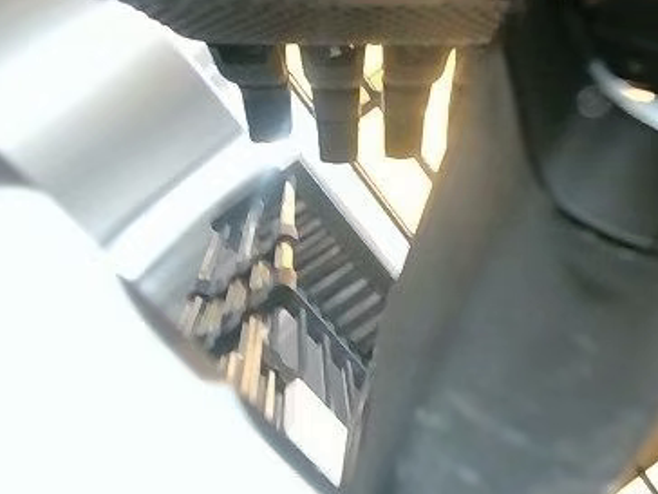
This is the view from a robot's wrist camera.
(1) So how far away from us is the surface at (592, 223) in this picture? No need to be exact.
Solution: around 49 millimeters
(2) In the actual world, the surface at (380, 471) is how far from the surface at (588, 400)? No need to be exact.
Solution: around 33 millimeters
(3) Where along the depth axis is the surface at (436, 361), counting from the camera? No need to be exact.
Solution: around 72 millimeters
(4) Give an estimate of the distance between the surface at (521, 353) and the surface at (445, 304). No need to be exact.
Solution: around 11 millimeters
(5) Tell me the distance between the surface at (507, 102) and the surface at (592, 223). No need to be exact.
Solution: around 15 millimeters
